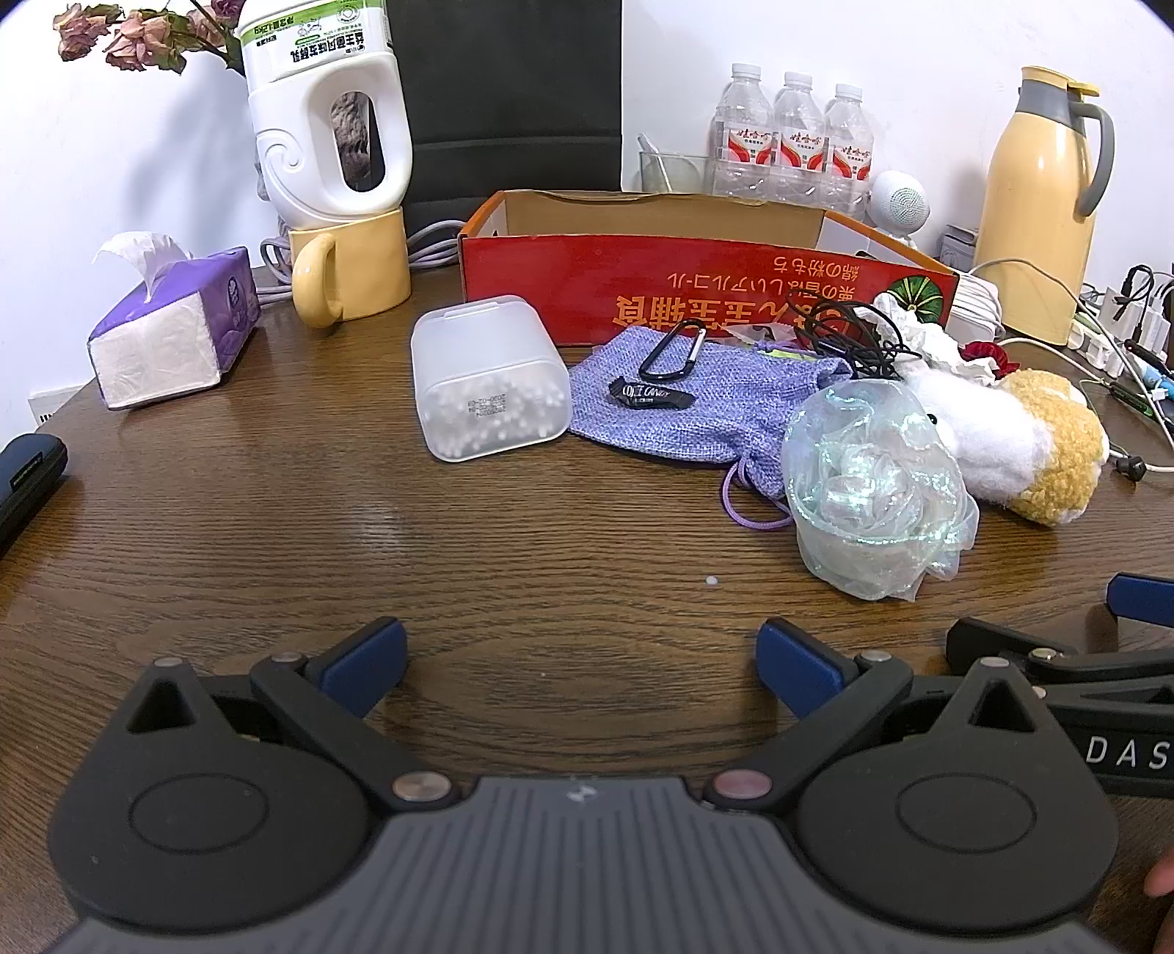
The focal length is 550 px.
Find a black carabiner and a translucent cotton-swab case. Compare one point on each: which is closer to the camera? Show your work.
Black carabiner: pixel (676, 351), depth ≈ 28.8 cm
Translucent cotton-swab case: pixel (489, 386), depth ≈ 21.5 cm
Compare the depths: 21.5 < 28.8
Answer: translucent cotton-swab case
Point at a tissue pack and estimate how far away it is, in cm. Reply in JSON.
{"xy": [177, 331], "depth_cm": 26.6}
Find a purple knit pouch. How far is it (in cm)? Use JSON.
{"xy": [675, 432], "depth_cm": 23.1}
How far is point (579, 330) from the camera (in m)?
0.32
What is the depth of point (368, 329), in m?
0.36
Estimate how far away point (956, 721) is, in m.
0.06
